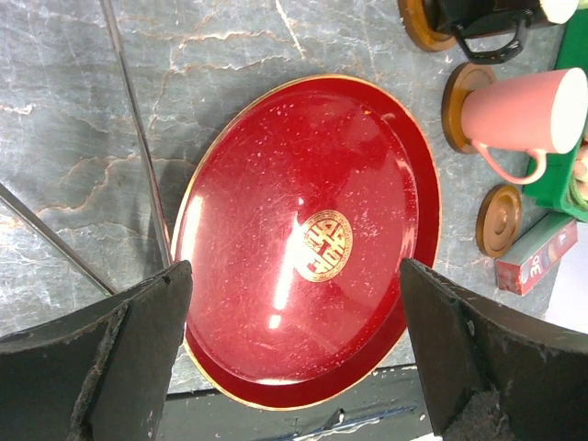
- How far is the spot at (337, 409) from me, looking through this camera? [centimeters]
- About 40.4 centimeters.
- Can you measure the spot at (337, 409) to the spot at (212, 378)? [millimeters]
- About 193 millimeters.
